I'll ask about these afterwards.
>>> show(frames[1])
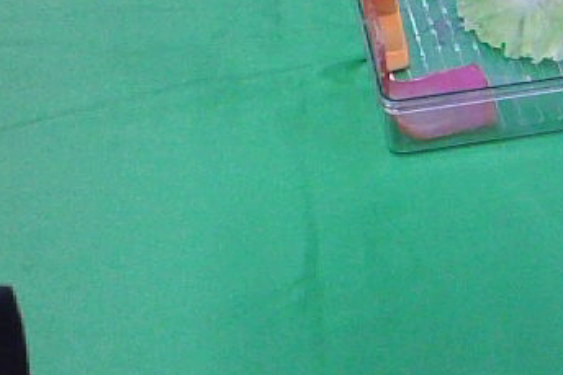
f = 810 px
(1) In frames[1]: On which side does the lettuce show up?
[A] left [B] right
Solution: [B] right
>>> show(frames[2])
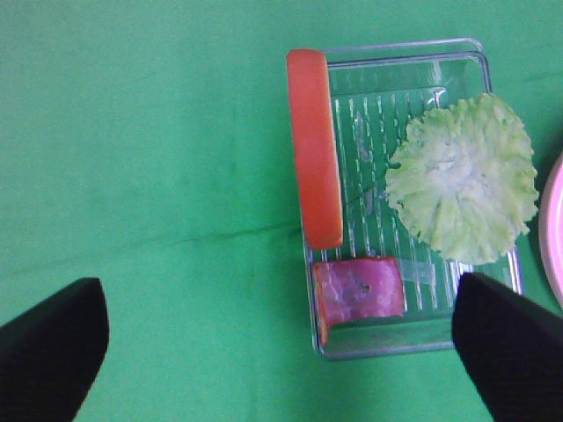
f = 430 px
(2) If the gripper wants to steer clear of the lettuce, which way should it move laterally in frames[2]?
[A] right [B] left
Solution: [B] left
